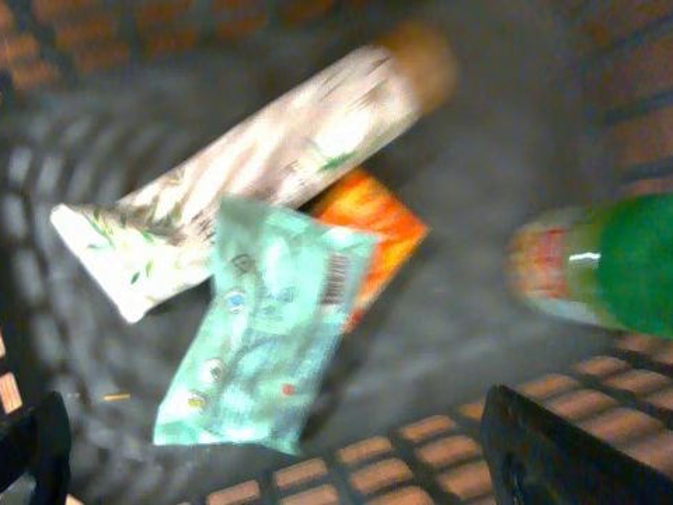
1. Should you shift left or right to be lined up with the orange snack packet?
Right
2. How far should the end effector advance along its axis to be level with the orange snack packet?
15.5 cm
